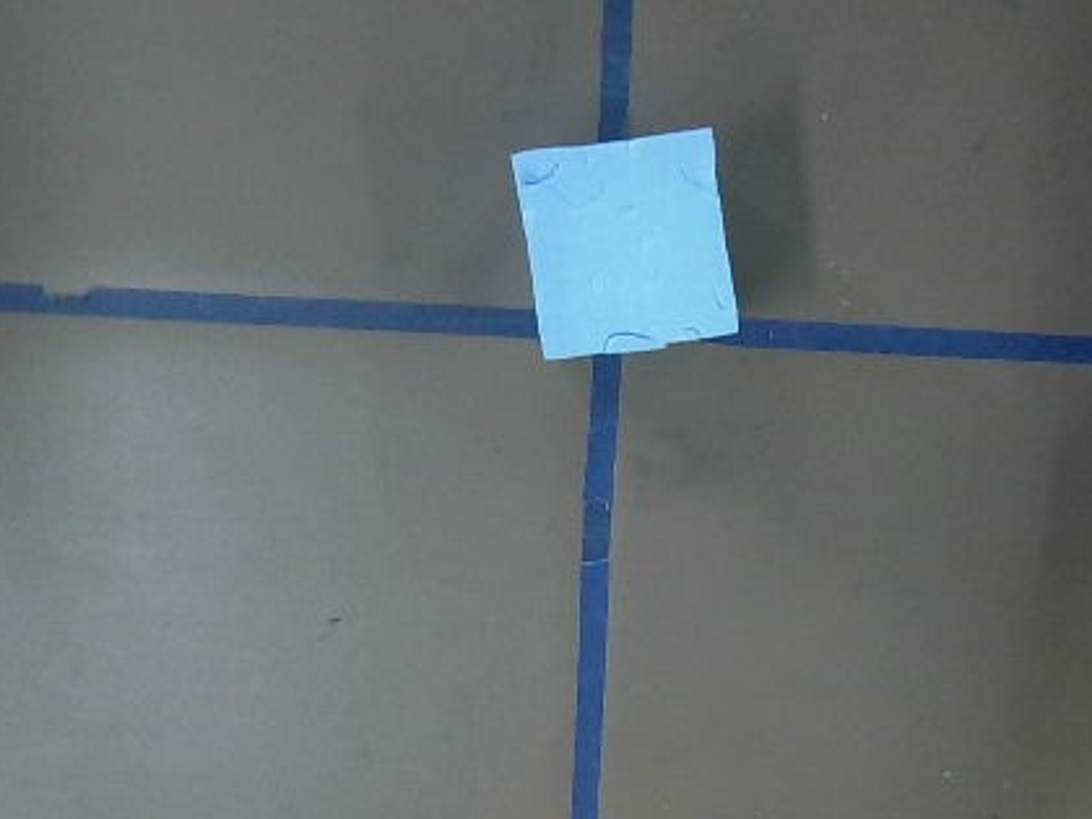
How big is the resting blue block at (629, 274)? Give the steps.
Real size ≈ 5.9 cm
Opposite edges: (612, 144), (640, 350)
Size in pixels = sqrt((640 - 612)^2 + (350 - 144)^2) = 208 px
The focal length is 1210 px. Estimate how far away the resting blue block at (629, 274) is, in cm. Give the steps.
Distance from the camera = focal length * real size / size in pixels = 1210 * 5.9 / 208 = 34.3 cm
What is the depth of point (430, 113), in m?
0.400
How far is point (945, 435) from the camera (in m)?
0.431
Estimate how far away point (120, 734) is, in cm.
43.9
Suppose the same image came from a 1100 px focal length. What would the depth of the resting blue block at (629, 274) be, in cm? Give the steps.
Distance from the camera = focal length * real size / size in pixels = 1100 * 5.9 / 208 = 31.2 cm
